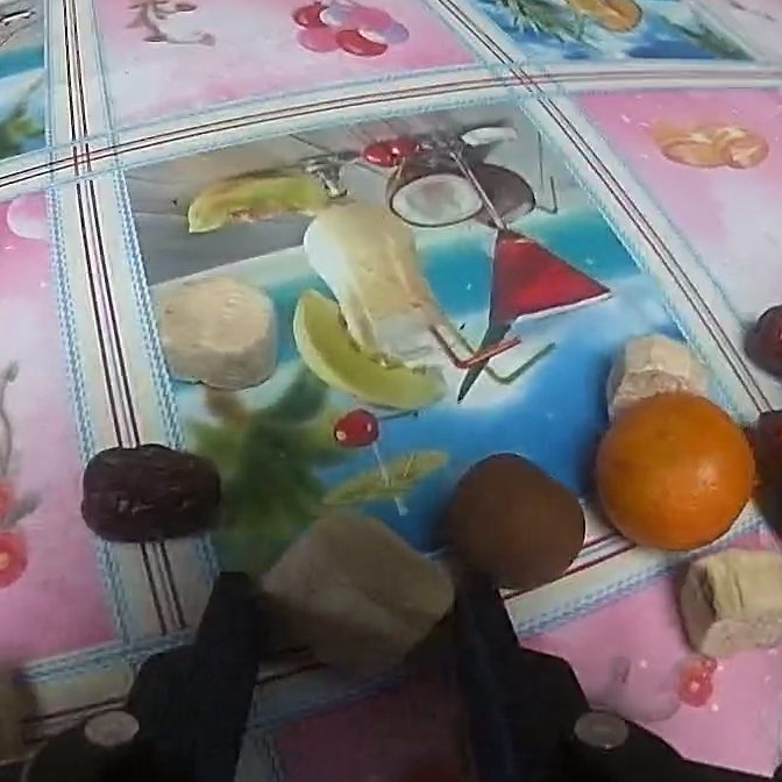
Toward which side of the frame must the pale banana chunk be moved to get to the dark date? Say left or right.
Left.
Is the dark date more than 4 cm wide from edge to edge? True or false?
False.
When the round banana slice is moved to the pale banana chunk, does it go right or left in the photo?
Right.
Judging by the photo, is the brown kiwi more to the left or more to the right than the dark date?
Right.
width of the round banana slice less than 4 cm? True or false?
True.
